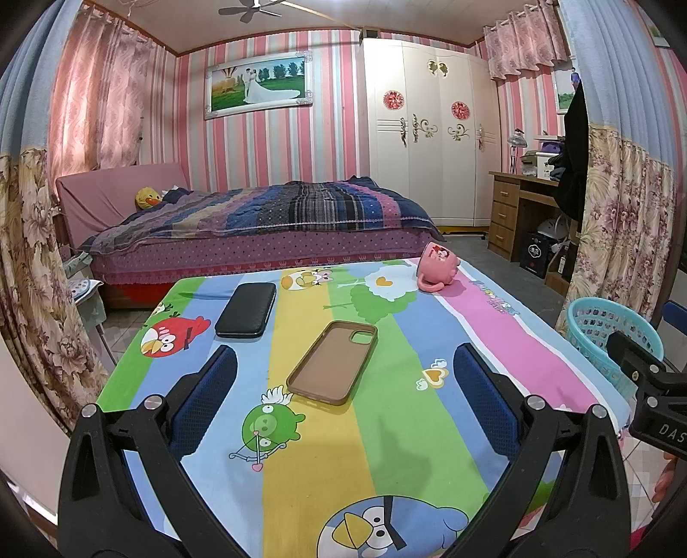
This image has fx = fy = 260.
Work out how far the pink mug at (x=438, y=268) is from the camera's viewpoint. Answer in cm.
48.2 centimeters.
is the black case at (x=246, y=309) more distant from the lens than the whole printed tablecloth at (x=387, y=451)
Yes.
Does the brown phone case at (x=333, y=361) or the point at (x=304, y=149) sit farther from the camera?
The point at (x=304, y=149).
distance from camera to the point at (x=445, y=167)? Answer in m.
2.462 meters.
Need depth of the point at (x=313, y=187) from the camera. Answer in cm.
212.3 centimeters.
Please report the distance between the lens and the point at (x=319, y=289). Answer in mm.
506 millimeters.
